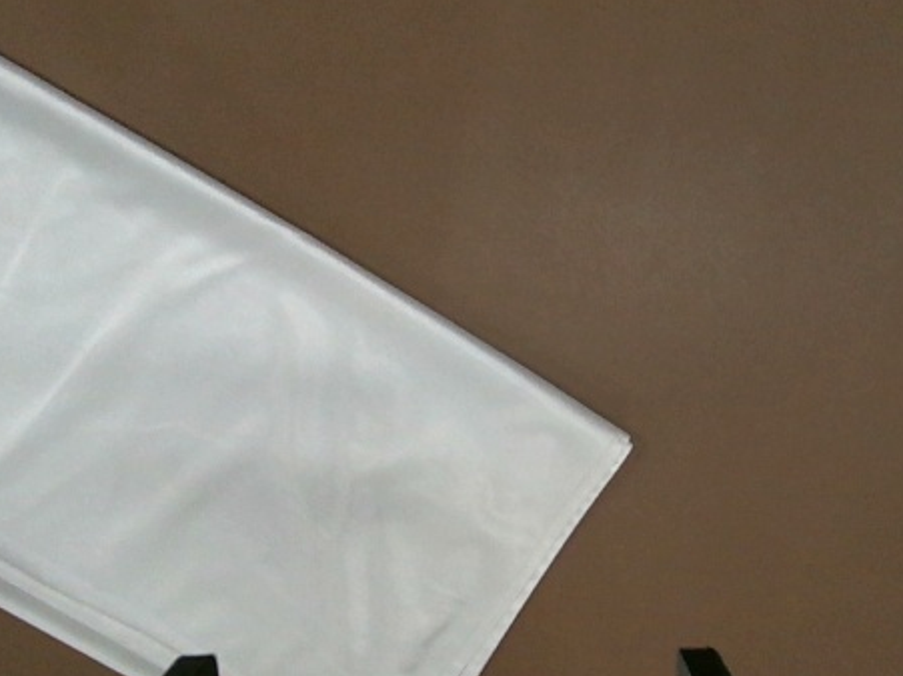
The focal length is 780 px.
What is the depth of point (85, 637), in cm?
59.0
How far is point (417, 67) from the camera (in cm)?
55.2
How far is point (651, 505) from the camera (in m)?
0.587
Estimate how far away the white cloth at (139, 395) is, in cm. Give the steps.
Real size ~ 36.1 cm
Edges: (14, 613), (250, 204)
Apparent size = sqrt((250 - 14)**2 + (613 - 204)**2) = 472 px
Distance from the camera = focal length * real size / apparent size = 780 * 36.1 / 472 = 59.7 cm
